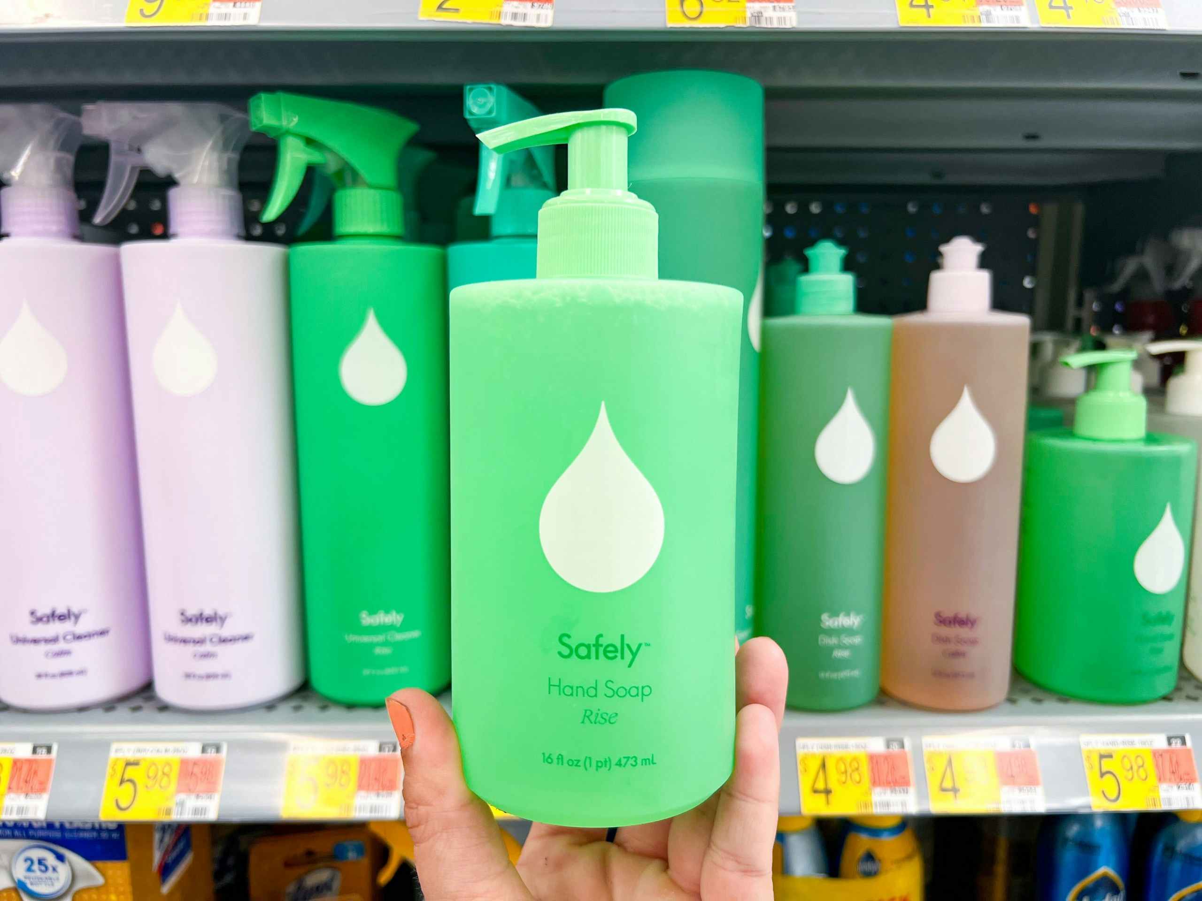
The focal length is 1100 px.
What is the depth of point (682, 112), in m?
0.445
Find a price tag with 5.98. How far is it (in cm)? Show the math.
Location: (164, 781)
Opposite edges: (105, 787), (224, 774)
Span in pixels = sqrt((224 - 105)^2 + (787 - 774)^2) = 120 px
Actual span ≈ 5.0 cm
Distance from the camera = focal length * actual span / span in pixels = 1100 * 5.0 / 120 = 45.8 cm
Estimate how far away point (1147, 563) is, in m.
0.475
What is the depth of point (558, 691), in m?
0.344
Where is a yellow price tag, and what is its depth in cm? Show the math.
Location: (342, 781)
Opposite edges: (284, 783), (399, 777)
Span in pixels = sqrt((399 - 284)^2 + (783 - 777)^2) = 115 px
Actual span ≈ 4.8 cm
Distance from the camera = focal length * actual span / span in pixels = 1100 * 4.8 / 115 = 45.9 cm
